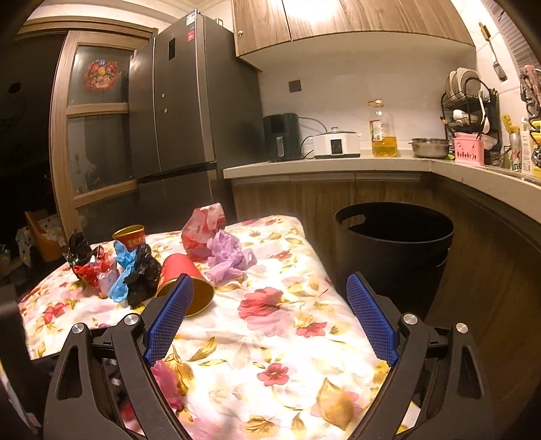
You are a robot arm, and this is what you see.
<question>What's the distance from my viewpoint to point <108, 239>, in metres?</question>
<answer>1.109 m</answer>
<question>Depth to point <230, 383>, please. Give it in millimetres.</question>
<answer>154 mm</answer>
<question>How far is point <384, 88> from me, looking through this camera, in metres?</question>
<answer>1.010 m</answer>
